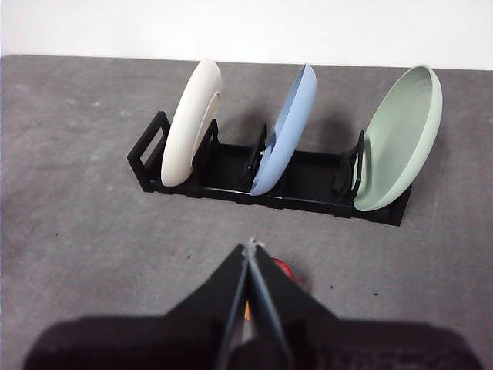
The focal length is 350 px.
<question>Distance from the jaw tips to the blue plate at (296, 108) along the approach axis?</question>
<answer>0.292 metres</answer>
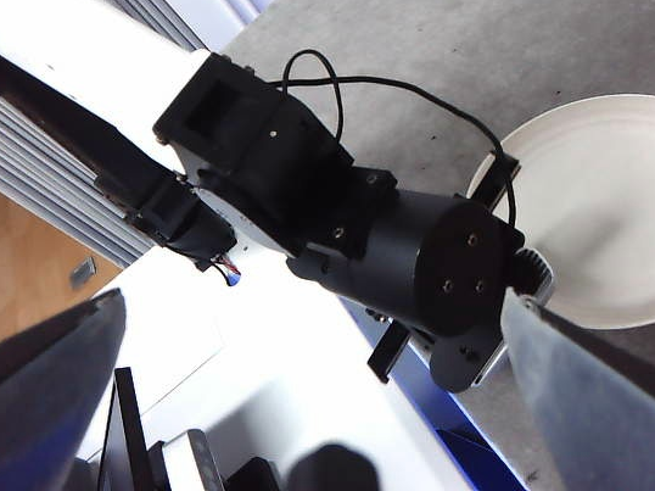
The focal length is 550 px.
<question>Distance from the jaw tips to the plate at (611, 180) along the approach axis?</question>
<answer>0.294 metres</answer>
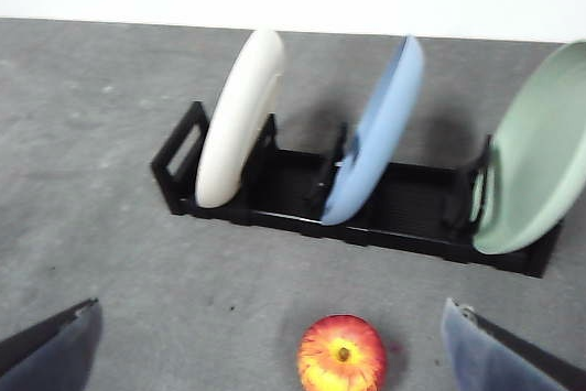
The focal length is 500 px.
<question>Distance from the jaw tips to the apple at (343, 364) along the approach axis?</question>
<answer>0.195 metres</answer>
